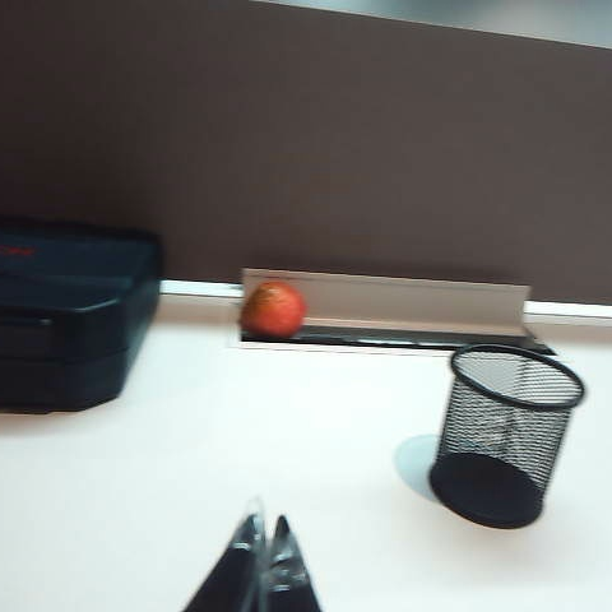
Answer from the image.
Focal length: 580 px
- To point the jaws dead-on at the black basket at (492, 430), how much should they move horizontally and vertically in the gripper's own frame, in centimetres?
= right: 11.9; down: 17.4
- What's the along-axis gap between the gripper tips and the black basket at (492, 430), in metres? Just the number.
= 0.228
